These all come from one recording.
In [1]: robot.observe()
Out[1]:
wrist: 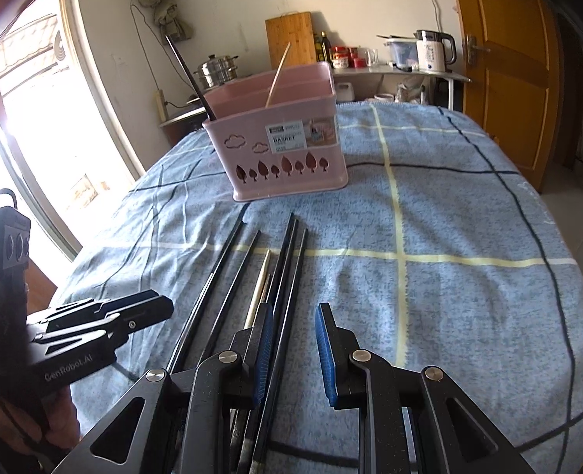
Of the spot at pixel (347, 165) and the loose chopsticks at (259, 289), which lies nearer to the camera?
the loose chopsticks at (259, 289)
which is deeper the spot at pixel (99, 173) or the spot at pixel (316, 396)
the spot at pixel (99, 173)
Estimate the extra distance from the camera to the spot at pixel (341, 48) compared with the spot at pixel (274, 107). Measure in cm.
roughly 91.1cm
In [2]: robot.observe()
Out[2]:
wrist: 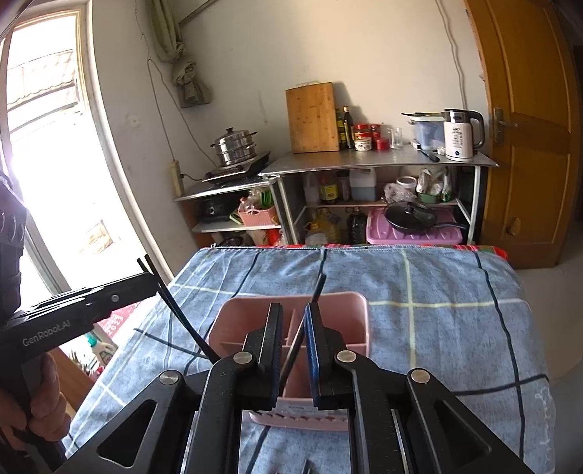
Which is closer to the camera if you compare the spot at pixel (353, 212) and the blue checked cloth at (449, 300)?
the blue checked cloth at (449, 300)
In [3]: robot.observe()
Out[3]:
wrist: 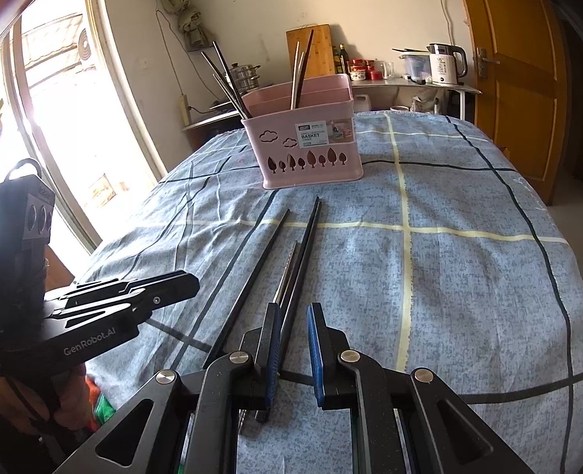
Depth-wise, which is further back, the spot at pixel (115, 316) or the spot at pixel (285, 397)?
the spot at pixel (285, 397)
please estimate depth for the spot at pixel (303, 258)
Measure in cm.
roughly 22.2cm
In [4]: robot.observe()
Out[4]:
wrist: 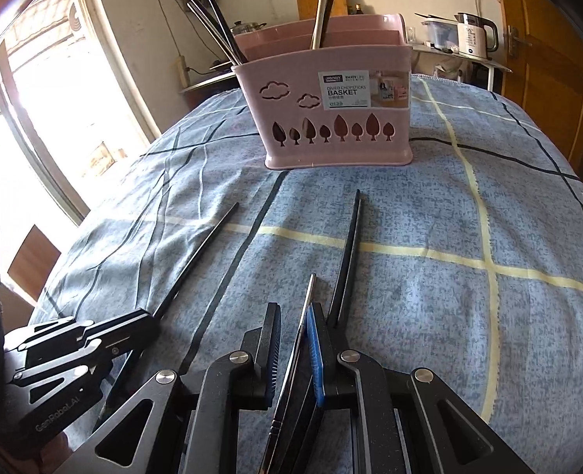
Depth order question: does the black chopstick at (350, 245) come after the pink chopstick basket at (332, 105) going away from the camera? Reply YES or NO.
NO
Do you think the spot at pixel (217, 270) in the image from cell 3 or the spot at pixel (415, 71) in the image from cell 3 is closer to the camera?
the spot at pixel (217, 270) in the image from cell 3
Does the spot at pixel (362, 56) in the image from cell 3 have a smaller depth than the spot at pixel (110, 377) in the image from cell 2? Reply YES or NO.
NO
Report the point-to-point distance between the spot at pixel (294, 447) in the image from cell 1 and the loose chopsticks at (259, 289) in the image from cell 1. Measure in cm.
roughly 12.5cm
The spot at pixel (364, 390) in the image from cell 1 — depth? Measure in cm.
roughly 6.2cm
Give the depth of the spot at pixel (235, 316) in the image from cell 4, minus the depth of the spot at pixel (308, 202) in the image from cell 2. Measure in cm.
-140.7cm
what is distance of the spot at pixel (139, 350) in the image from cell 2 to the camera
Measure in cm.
roughly 36.7cm
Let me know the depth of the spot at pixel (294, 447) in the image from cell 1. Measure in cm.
roughly 10.2cm
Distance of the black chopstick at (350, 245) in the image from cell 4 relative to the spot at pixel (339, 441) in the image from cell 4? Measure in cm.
roughly 11.4cm
